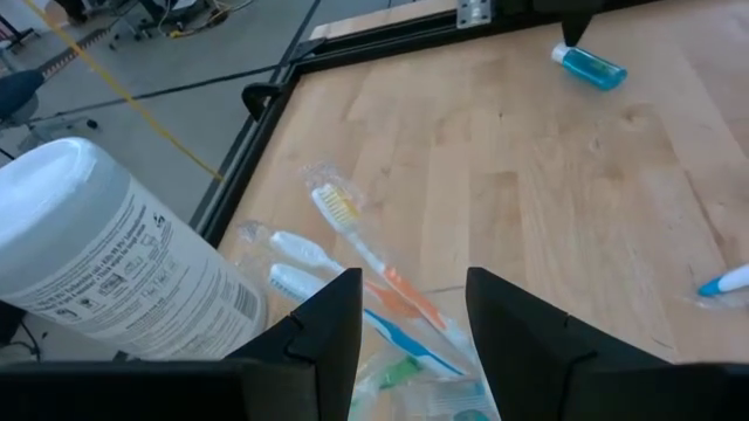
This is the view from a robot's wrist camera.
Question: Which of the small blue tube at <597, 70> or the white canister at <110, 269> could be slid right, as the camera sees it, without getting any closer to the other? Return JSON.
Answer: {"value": "the small blue tube"}

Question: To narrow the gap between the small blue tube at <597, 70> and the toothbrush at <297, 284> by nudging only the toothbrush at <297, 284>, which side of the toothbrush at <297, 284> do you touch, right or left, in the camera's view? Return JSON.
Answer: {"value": "left"}

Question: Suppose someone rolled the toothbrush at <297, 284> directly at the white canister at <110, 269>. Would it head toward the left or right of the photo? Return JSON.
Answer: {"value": "left"}

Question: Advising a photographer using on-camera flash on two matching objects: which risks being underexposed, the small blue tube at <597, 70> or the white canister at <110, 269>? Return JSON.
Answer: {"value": "the small blue tube"}

